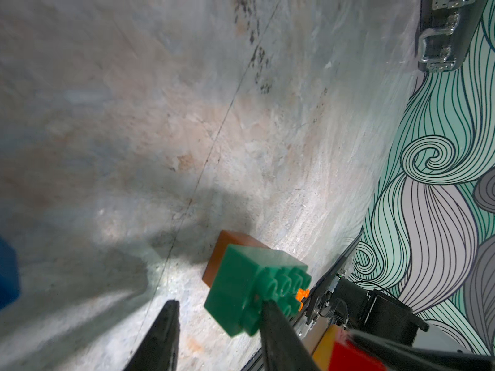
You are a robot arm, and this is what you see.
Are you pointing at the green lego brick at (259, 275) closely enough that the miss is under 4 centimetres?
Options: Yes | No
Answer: Yes
